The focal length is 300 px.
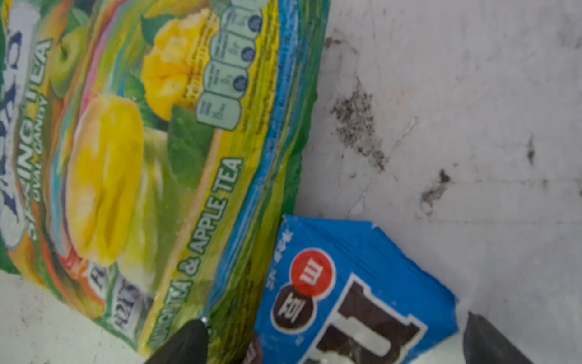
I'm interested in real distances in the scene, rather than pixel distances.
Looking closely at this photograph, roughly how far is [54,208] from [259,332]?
8.2 cm

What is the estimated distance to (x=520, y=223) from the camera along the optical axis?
0.285 ft

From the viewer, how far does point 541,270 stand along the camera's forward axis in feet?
0.284

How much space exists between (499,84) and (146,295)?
124mm

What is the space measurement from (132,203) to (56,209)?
0.039 m

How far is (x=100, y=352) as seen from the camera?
17.2 cm

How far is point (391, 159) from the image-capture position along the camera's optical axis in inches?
3.93

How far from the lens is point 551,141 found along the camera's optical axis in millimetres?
80

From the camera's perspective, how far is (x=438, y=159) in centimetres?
9.4

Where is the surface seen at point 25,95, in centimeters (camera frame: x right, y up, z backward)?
(-9.9, 3.2, -12.8)

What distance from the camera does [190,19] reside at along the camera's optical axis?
91mm

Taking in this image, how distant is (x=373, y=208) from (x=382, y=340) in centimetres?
3.8

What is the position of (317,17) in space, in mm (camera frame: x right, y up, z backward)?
(8, 46, -88)

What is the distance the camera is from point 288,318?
9.2 cm

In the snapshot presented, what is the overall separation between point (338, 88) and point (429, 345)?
0.083m

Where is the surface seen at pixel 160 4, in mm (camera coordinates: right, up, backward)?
(-40, 52, -98)

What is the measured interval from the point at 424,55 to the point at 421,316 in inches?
3.00

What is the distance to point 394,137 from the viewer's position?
0.098 meters
